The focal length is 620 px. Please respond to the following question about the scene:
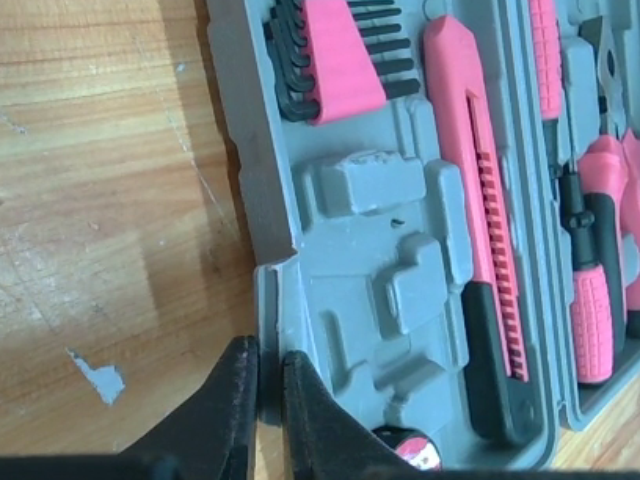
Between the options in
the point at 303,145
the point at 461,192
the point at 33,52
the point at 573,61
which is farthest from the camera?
the point at 573,61

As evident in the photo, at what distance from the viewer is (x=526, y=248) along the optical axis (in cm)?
23.9

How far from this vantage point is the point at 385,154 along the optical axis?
18.0 centimetres

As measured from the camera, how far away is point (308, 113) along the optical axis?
17.2 cm

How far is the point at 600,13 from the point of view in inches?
11.81

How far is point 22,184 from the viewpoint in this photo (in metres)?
0.128

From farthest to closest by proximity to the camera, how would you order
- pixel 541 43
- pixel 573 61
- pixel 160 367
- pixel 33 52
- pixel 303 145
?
pixel 573 61 → pixel 541 43 → pixel 303 145 → pixel 160 367 → pixel 33 52

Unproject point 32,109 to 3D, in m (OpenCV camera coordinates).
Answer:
(-0.062, -0.028, 0.130)

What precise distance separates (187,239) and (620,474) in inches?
5.26

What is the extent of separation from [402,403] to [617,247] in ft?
0.513

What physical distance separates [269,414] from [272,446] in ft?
0.041

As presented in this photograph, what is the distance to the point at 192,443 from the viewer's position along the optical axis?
0.272ft

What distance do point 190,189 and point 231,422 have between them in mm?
81

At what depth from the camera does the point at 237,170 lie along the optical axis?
0.555 ft

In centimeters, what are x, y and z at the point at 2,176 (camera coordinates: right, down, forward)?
(-6.7, -1.4, 12.5)

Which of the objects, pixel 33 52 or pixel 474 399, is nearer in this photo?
pixel 33 52

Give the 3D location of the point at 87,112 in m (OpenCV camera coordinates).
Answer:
(-0.053, -0.029, 0.139)

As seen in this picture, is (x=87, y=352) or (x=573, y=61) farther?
(x=573, y=61)

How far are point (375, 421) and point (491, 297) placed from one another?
0.217 feet

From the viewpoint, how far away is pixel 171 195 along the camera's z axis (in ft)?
0.507

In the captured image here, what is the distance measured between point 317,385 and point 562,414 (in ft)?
0.616

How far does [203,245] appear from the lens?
0.528 feet

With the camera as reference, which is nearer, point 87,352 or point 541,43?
point 87,352
